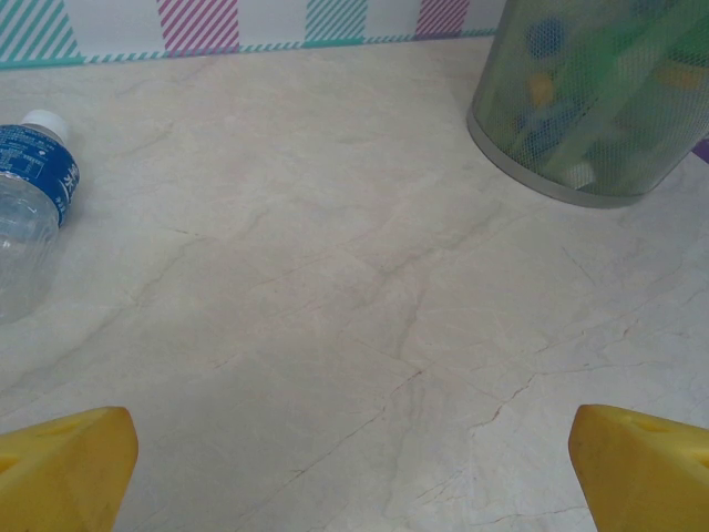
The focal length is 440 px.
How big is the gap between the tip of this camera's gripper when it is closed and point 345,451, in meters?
0.168

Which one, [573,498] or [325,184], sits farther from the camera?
[325,184]

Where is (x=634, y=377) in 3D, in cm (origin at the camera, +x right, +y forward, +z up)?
(20.4, 30.7, -7.8)

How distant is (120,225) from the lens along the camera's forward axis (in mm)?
320

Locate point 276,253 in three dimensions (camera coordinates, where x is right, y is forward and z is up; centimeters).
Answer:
(-5.4, 32.7, 1.1)

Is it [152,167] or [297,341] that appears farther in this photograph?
[152,167]

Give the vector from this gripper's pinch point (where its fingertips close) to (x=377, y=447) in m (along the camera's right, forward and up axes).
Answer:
(0.016, 0.157, -0.068)

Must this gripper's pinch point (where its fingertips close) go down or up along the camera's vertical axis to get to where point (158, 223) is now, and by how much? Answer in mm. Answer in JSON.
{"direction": "up", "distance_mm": 68}

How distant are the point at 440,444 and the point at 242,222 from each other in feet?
0.702

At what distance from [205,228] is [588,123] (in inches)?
12.92

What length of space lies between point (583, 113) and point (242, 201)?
0.964ft

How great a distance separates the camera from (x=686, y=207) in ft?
1.476

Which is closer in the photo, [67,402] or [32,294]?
[67,402]

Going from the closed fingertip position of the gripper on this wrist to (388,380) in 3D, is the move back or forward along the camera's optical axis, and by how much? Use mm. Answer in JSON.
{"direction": "forward", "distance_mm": 183}

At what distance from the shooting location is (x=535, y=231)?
1.273 feet

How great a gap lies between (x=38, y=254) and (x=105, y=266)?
0.135ft

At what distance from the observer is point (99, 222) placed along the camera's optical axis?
319 mm

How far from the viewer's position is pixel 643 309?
1.146ft

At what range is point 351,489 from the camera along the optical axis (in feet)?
0.766

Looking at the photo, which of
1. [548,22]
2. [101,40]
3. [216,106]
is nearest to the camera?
[548,22]

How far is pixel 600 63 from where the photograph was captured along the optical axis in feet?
1.089

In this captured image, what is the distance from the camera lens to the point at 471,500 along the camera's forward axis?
23.9 cm

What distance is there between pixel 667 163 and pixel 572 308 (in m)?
0.191

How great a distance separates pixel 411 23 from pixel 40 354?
60.2 centimetres

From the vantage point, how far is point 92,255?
30.1 centimetres

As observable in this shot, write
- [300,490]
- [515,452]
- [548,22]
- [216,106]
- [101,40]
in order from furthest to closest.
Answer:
[101,40]
[216,106]
[548,22]
[515,452]
[300,490]

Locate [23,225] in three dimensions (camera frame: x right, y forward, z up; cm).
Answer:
(-19.5, 25.8, 2.5)
